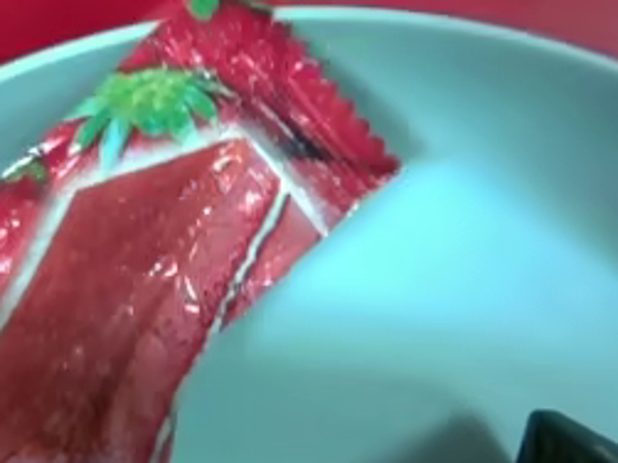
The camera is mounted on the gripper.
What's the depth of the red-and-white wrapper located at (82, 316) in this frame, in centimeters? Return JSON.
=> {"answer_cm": 8.7}
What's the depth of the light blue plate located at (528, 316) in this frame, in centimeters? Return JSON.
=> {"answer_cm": 10.7}
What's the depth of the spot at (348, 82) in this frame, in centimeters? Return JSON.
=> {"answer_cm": 9.8}
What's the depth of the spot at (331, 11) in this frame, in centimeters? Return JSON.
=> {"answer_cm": 9.1}
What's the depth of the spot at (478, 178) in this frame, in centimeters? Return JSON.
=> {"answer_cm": 10.6}
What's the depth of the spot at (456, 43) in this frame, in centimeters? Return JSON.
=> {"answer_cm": 9.4}
